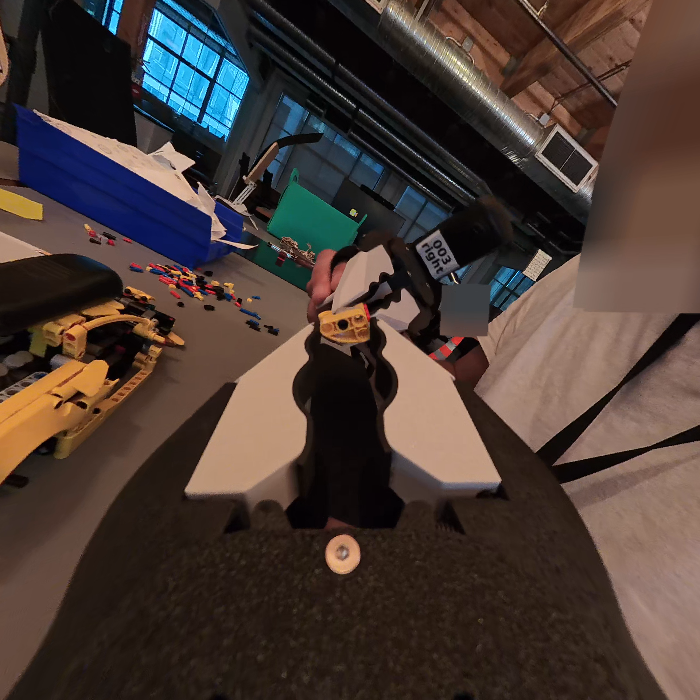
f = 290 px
### quick check: the partly built yellow car located at 68,378 or pixel 547,20 closer to cam?
The partly built yellow car located at 68,378

### how far away is pixel 214,36 from the small yellow Lego sub-assembly located at 343,326
Roughly is fine.
727 cm

### What distance is the small yellow Lego sub-assembly located at 343,326 from the camera at? Roughly is fine.
14 cm

### How much farther from the viewer is pixel 415,108 than pixel 154,159? Roughly is fine.
380 cm

### For this image, determine the depth of the blue bin located at 113,189. Roughly is fine.
46 cm

### Which one is deeper in the image, pixel 606,59 or pixel 327,353?
Pixel 606,59

### Where along the depth axis is pixel 118,135, counting from the camera? Roughly is fine.
120 cm

